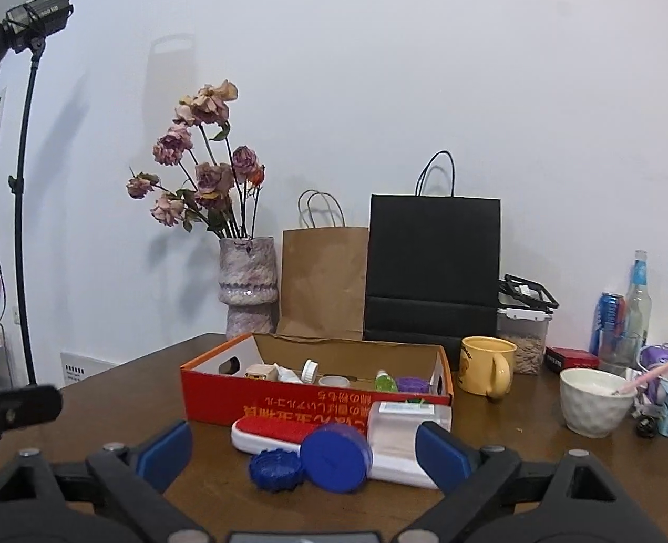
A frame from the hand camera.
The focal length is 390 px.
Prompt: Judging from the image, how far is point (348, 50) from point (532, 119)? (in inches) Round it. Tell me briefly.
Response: Estimated: 18 inches.

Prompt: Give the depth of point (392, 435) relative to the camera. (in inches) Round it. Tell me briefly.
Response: It's roughly 14 inches from the lens.

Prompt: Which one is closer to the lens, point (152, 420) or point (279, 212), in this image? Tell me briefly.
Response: That would be point (152, 420).

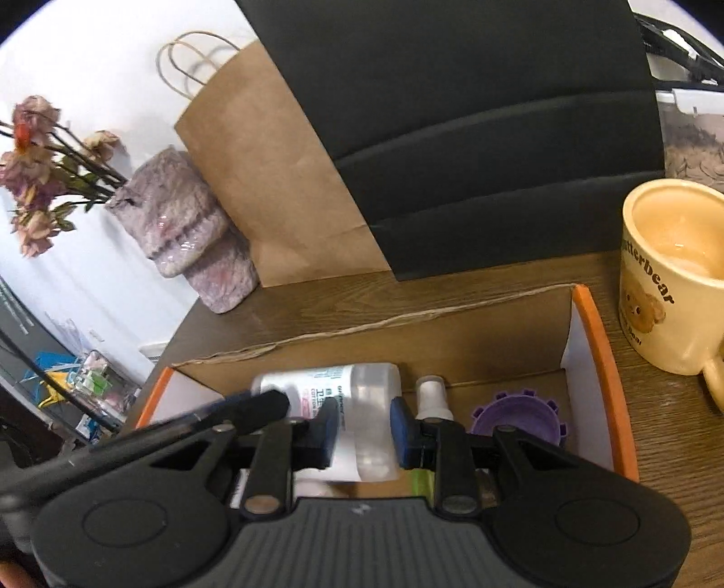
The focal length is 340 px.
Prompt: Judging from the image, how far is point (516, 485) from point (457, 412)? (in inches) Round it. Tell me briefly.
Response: Estimated: 5 inches.

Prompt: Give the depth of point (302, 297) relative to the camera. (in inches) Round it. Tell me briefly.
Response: It's roughly 15 inches from the lens.

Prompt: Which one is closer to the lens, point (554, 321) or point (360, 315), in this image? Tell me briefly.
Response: That would be point (554, 321).

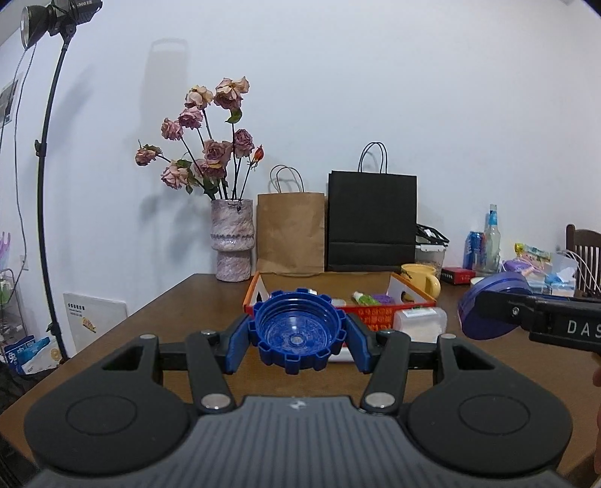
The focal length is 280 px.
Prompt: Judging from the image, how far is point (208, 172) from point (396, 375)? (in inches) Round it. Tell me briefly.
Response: Estimated: 27 inches.

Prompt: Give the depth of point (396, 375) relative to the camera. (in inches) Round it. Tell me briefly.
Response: It's roughly 3 inches from the lens.

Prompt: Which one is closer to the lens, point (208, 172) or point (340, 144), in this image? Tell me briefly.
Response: That would be point (208, 172).

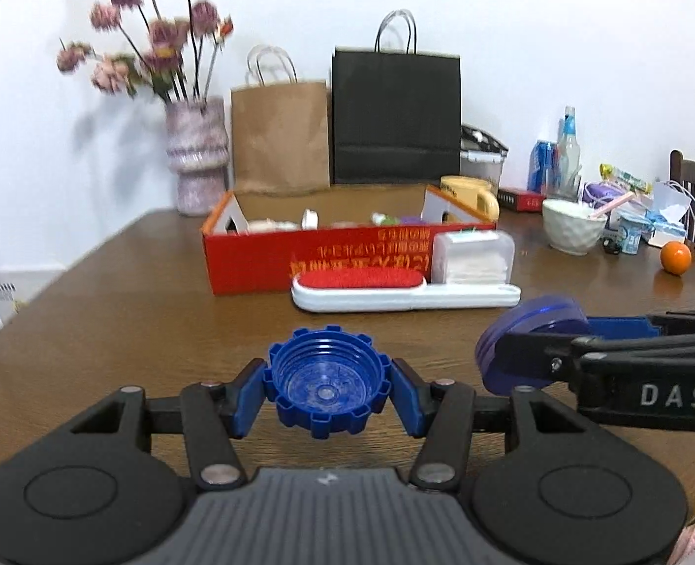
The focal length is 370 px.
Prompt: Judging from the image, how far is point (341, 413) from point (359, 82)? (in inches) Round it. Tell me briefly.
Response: Estimated: 26 inches.

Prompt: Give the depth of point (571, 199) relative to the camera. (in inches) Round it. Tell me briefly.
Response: It's roughly 27 inches from the lens.

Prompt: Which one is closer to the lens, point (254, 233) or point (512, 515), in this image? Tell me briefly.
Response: That would be point (512, 515).

